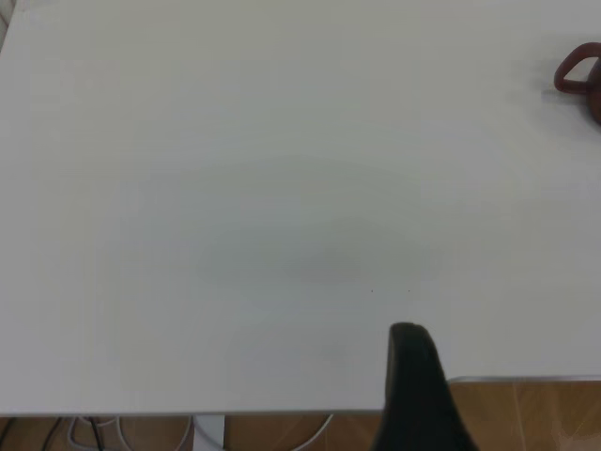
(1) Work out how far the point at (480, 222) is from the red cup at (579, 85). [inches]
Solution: Roughly 6.9 inches
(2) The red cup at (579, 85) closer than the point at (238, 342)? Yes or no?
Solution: No
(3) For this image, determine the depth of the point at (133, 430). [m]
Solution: Roughly 1.299 metres
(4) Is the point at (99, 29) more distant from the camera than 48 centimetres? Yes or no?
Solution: Yes
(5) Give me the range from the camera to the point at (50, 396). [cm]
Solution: Roughly 46.7 centimetres
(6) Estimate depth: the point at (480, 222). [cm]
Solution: Roughly 53.0 centimetres
